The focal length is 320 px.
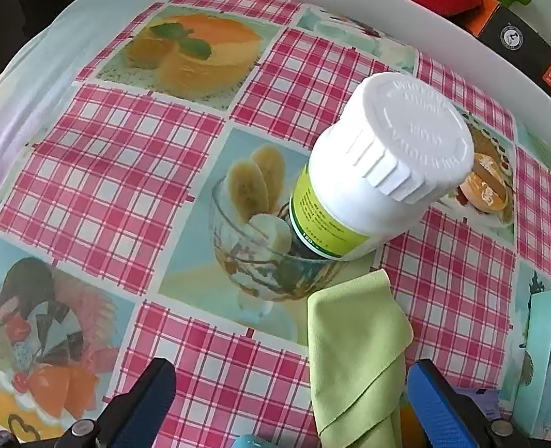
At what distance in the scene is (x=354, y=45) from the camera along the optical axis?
0.831 feet

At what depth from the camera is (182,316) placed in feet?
0.528

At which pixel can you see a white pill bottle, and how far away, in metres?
[384,163], 0.095 metres

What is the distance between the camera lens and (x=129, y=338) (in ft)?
0.497

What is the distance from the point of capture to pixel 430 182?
3.66 inches

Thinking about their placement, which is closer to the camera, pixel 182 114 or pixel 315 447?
pixel 315 447

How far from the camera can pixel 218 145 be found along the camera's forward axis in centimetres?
19.9

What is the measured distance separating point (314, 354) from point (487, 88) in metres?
0.370

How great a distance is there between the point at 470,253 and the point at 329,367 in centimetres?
13.8

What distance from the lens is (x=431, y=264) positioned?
19.4 cm

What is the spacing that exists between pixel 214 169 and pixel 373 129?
4.73 inches

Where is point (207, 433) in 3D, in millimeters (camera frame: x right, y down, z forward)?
(-39, 111, 141)

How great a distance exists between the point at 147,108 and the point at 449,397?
0.760 feet

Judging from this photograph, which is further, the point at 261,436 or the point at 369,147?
the point at 261,436

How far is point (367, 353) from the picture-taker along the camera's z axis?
157 mm

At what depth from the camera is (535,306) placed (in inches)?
7.34

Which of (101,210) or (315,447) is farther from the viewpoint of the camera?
(101,210)

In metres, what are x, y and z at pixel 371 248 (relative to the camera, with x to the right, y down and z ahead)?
(0.049, 0.012, 0.158)
